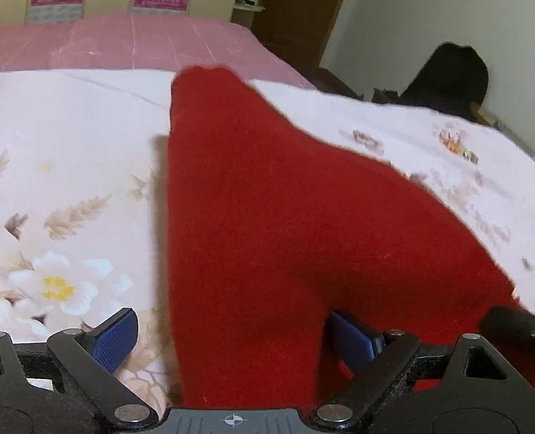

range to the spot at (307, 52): 3.189 metres
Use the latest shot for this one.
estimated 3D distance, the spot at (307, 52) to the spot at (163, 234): 3.448 metres
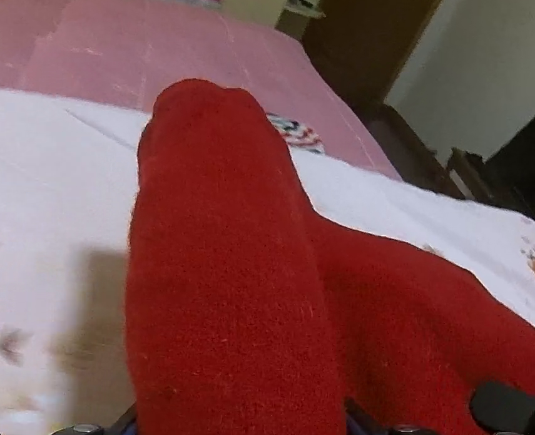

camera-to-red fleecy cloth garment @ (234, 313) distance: 0.129 metres
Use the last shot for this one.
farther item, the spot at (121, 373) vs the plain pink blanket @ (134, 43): the plain pink blanket @ (134, 43)
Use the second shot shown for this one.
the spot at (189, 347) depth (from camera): 0.121 metres
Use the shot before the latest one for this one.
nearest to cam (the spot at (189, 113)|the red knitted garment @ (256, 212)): the red knitted garment @ (256, 212)
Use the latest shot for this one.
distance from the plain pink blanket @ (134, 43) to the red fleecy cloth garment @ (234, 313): 1.285 metres
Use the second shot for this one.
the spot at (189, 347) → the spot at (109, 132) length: 0.325 metres
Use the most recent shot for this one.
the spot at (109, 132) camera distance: 0.401 metres
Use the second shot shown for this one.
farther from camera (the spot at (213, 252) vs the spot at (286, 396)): the spot at (213, 252)
